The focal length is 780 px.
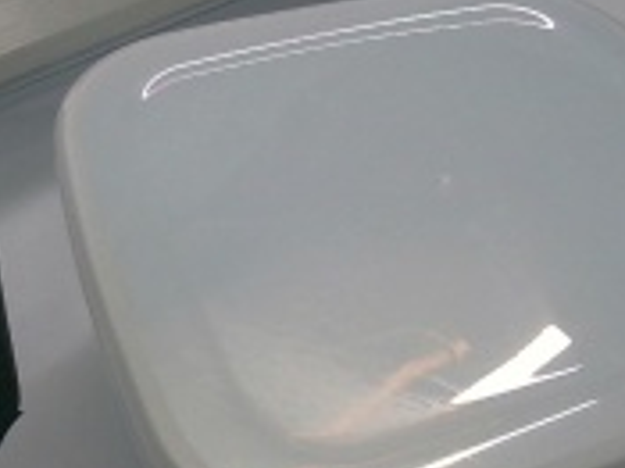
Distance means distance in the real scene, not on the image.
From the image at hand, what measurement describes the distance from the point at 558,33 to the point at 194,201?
0.301 feet

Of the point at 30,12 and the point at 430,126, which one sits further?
the point at 30,12

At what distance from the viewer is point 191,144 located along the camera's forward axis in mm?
139

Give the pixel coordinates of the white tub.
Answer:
(398, 294)

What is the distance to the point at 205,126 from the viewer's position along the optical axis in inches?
5.61

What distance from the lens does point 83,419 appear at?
171 millimetres

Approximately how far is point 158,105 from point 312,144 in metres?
0.03

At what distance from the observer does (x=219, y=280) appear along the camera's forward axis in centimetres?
12.0

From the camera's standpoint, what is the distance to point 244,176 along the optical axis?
135mm

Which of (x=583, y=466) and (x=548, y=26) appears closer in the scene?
(x=583, y=466)

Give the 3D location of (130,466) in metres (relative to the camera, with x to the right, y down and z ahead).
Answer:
(-0.040, 0.051, 0.164)

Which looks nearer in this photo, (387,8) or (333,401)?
(333,401)

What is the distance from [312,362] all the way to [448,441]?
0.87 inches

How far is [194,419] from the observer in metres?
0.10

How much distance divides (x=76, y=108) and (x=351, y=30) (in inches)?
2.34

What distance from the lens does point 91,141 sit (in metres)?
0.14

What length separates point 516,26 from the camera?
172 mm

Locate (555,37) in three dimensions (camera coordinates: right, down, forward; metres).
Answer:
(0.052, -0.042, 0.171)
